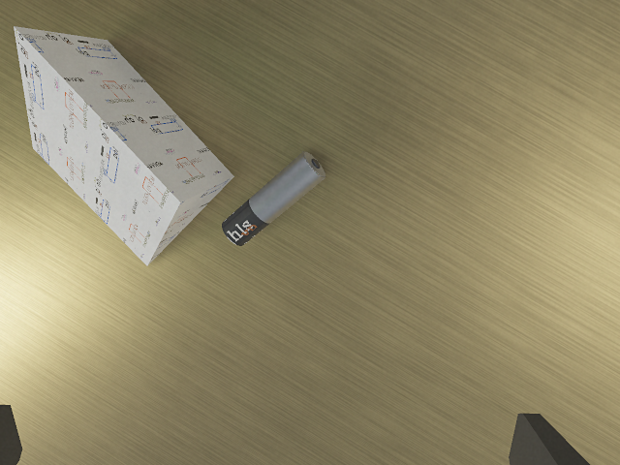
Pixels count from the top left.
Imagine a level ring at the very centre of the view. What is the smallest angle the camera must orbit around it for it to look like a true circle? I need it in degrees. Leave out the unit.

22

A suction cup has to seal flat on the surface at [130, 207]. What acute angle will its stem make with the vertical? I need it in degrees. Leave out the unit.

35

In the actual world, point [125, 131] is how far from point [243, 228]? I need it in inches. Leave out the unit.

3

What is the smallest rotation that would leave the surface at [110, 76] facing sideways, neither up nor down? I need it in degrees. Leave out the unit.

0

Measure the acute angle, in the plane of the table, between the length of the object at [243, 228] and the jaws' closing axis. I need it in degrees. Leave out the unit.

42

